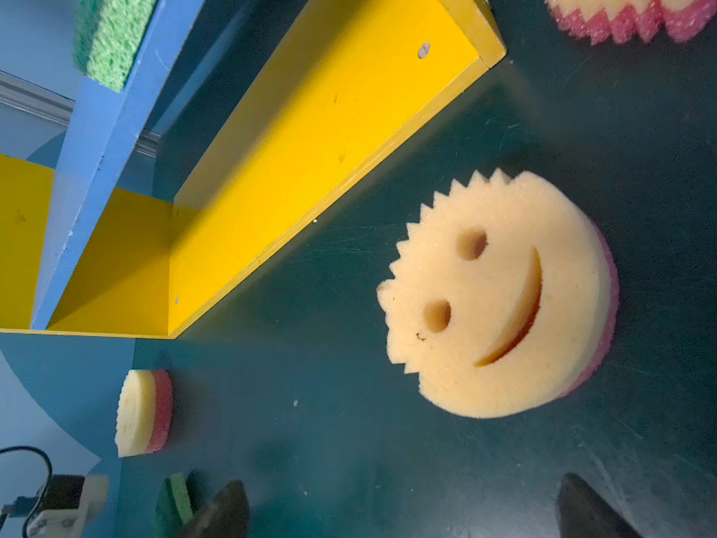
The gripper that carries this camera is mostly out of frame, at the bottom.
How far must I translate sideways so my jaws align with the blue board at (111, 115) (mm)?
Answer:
163 mm to the left
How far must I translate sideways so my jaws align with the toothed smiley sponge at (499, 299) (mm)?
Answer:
45 mm to the right
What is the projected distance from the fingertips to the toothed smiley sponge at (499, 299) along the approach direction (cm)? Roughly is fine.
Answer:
7 cm
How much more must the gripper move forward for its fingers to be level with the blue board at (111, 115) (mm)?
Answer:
168 mm
